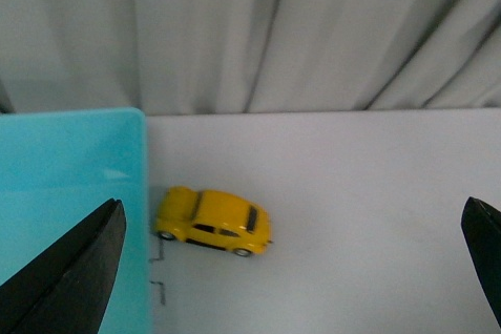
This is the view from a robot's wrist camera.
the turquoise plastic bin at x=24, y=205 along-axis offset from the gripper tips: 21.3 cm
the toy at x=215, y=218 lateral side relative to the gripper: Left
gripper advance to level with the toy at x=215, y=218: 19.3 cm
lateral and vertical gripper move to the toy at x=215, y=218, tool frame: Left: 3.8 cm / down: 19.1 cm
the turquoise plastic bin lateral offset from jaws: Left: 21.6 cm
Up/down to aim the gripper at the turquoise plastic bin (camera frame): Down
